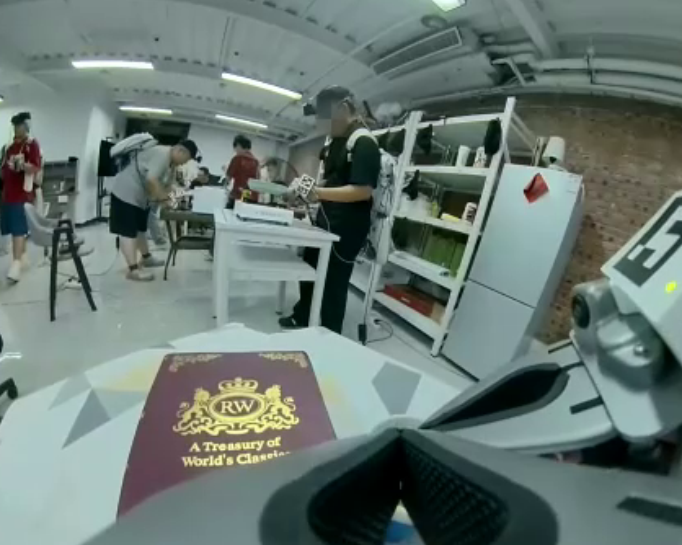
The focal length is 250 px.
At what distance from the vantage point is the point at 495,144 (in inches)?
51.88

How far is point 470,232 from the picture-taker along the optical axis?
150.3cm

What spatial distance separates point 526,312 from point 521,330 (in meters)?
0.120

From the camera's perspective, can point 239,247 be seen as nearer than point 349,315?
Yes

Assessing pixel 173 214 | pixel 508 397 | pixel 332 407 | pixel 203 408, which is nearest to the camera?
pixel 508 397

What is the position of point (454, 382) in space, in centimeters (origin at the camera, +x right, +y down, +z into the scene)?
(76.2, 75.4, 144.5)

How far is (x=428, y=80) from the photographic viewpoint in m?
2.257

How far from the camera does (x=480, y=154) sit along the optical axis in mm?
1492

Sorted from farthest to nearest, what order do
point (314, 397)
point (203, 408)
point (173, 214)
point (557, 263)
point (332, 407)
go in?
point (173, 214) > point (557, 263) > point (332, 407) > point (314, 397) > point (203, 408)

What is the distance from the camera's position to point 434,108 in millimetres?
2572

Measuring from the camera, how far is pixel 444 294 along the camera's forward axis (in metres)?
2.184

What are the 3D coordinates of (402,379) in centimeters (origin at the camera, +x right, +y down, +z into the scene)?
(8.0, 14.6, 30.5)

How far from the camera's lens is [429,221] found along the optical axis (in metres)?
1.873

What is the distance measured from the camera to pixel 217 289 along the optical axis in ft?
3.660

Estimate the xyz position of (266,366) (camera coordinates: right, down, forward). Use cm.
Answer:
(-7.6, 9.0, 23.2)

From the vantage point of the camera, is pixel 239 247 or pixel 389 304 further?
pixel 389 304

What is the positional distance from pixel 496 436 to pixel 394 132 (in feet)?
8.632

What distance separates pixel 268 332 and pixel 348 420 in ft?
5.350

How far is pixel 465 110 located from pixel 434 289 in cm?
198.9

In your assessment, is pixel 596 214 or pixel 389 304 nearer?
pixel 596 214

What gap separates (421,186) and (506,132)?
1.282m

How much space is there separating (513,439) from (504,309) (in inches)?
62.30

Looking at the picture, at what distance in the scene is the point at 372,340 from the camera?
1859 mm
